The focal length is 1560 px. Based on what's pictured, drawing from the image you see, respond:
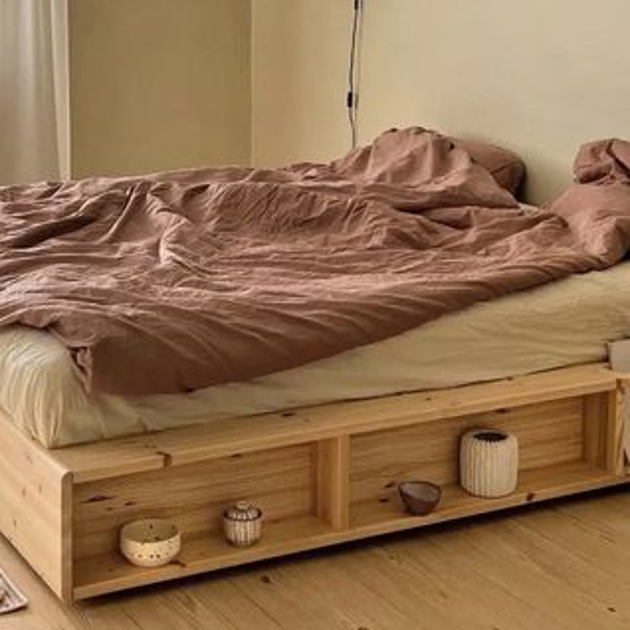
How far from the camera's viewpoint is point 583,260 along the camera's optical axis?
12.4ft

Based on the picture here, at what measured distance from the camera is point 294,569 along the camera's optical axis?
125 inches

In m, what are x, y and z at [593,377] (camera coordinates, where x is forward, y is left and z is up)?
(3.60, -0.63, -0.14)

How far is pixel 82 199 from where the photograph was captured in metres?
4.29

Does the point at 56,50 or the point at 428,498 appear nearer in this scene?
the point at 428,498

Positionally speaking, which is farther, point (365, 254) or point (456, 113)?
point (456, 113)

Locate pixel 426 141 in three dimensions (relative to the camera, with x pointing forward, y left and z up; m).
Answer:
(4.87, -0.35, 0.54)

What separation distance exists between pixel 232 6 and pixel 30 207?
2.21 m

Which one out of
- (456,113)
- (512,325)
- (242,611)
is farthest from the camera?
(456,113)

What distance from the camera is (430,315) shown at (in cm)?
341

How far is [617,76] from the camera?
14.7 feet

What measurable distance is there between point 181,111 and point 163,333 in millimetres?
3237

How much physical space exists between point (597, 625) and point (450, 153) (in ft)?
6.95

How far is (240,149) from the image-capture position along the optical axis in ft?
20.8

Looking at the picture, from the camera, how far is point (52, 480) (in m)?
2.93

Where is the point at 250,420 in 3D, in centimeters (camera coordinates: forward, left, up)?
(318, 13, -21)

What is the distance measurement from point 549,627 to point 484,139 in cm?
238

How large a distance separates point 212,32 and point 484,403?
3.17 meters

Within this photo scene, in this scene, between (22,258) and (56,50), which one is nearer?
(22,258)

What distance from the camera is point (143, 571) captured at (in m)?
3.02

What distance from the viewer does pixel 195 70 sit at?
617cm

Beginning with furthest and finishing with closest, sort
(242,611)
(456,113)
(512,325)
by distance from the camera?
(456,113)
(512,325)
(242,611)

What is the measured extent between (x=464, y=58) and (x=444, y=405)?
202 cm
